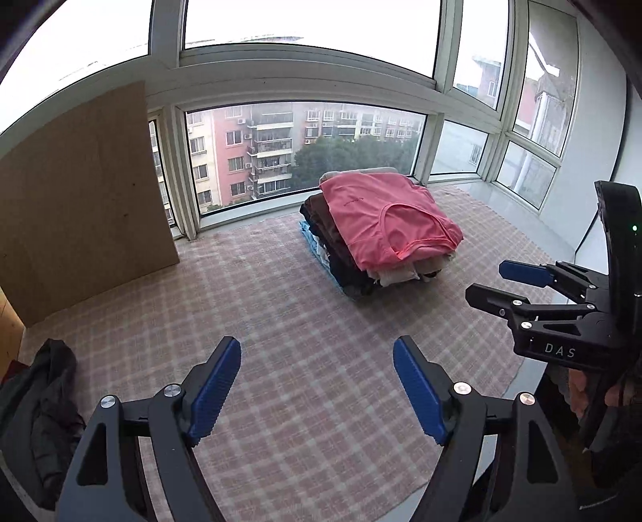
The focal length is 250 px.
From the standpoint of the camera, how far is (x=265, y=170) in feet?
2.074

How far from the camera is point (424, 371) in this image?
0.297 ft

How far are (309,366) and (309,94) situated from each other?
57.2 cm

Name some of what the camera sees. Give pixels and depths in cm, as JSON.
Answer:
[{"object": "checked cloth", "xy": [281, 329], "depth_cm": 42.4}]

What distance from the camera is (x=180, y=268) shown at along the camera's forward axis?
505 mm

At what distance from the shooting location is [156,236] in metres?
0.463

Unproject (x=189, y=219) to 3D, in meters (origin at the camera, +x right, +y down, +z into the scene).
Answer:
(-0.314, -0.126, 0.540)

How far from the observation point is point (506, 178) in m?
1.073

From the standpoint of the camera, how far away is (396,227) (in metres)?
0.402

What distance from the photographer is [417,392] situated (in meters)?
0.090

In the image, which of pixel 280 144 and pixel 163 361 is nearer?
pixel 163 361

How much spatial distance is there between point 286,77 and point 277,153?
23.1cm

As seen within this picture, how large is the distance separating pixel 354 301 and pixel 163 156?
1.639ft

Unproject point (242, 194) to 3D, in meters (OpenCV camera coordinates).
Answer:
(-0.209, -0.213, 0.648)

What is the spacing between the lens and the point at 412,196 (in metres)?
0.471

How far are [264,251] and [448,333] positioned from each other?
17.27 inches

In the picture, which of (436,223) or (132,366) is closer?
(132,366)

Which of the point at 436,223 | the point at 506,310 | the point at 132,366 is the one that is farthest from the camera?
the point at 436,223
